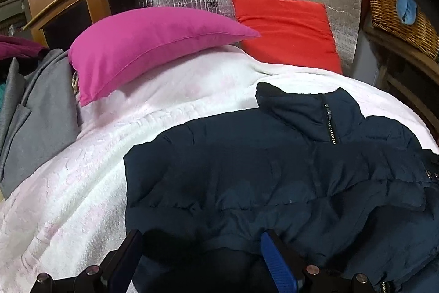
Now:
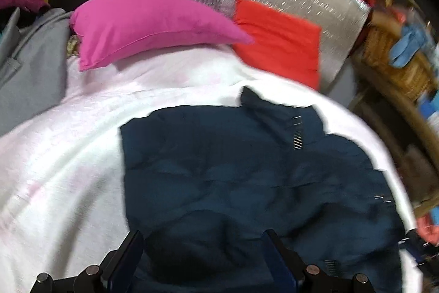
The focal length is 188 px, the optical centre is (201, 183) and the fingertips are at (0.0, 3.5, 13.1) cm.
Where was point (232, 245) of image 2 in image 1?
[254, 285]
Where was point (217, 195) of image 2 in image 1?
[233, 228]
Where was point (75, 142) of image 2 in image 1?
[85, 180]
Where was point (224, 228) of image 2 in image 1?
[248, 267]
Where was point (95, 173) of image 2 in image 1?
[105, 212]
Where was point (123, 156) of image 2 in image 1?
[126, 191]
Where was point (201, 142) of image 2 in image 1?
[208, 162]
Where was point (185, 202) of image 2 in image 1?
[196, 241]
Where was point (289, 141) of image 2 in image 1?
[319, 136]
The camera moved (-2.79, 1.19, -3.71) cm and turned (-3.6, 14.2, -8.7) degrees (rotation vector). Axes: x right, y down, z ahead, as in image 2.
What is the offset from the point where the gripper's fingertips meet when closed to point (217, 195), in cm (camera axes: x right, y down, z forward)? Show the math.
In image 1: (233, 228)
Lens distortion: small
With the camera's turn undone = (233, 228) rotated by (3.6, -14.2, 8.7) degrees = (180, 216)
Parallax in x = 180 - 217 = -37 px
Pixels from centre = 180 - 201 = -21 px
Depth = (focal length * move right - pixels from centre * move ahead) / parallax = (188 * (-2.79) - (-21) * (-3.71)) / (-37) = (-524.52 - 77.91) / (-37) = -602.43 / (-37) = 16.3 cm
Right of the camera = (x - centre x) * depth / focal length = (217 - 201) * 16.3 / 188 = 1.4 cm
Down from the camera = (y - centre y) * depth / focal length = (195 - 183) * 16.3 / 188 = 1.0 cm
From the fingertips = (right, down, depth) - fingertips = (1.4, 1.0, 16.3) - (0.0, 3.5, 13.1) = (1.4, -2.5, 3.2) cm
Would the fingertips close on that exact spot? no
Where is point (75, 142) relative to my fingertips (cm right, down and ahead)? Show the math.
In image 1: (85, 180)
Lens distortion: too large to triangulate
Depth ≈ 21.7 cm
Right of the camera ≈ -17.7 cm
Down from the camera ≈ -5.7 cm
From the fingertips = (right, down, depth) - fingertips = (-17.7, -5.7, 21.7) - (0.0, 3.5, 13.1) = (-17.7, -9.2, 8.6) cm
Would the fingertips close on that exact spot? no
